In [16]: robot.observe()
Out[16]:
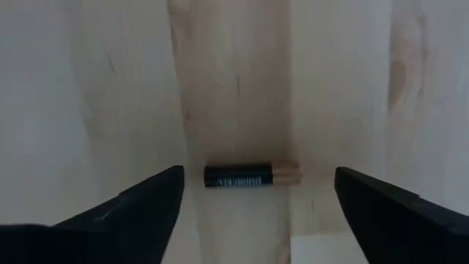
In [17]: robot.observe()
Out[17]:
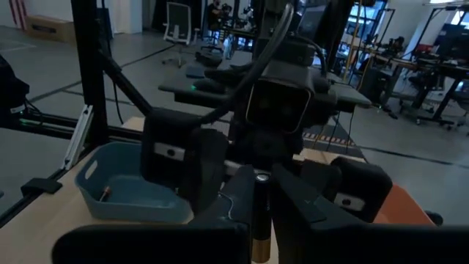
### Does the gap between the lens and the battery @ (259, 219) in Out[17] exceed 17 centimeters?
No.

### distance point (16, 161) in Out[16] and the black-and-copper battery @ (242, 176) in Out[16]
roughly 11.0 centimeters

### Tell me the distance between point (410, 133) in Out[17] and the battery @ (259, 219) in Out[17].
Best guess: 404.2 centimeters.

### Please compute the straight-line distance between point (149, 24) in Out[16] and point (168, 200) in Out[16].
Estimated: 7.2 centimeters.

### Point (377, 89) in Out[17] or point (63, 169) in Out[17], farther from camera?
It's point (377, 89) in Out[17].

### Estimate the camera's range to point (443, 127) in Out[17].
The camera is 375.7 centimeters from point (443, 127) in Out[17].

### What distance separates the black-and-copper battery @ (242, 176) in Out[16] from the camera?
The depth is 10.6 centimeters.

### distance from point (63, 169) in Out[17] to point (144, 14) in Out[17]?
approx 626.4 centimeters

